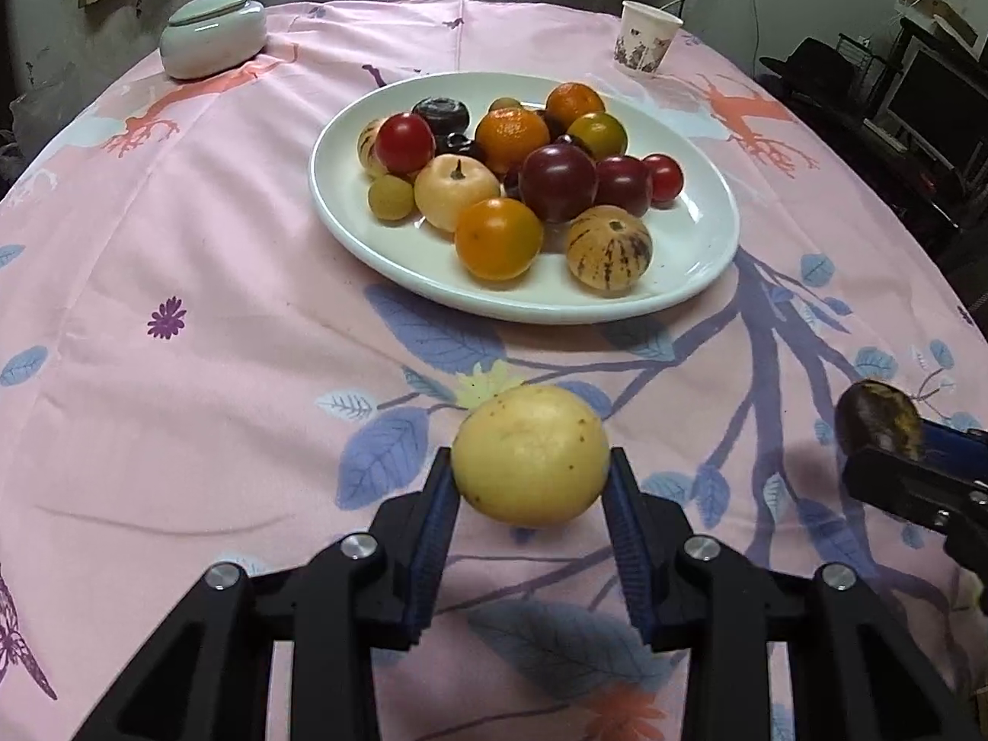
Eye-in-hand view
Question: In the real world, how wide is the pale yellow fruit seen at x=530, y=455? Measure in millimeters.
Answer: 37

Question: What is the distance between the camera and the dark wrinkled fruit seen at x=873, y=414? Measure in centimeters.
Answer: 12.5

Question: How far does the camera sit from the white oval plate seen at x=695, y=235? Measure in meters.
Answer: 0.266

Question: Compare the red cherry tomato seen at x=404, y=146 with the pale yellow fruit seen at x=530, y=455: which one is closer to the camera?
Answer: pale yellow fruit

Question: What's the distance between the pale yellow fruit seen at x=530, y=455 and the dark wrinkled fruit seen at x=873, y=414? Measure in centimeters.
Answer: 11.9

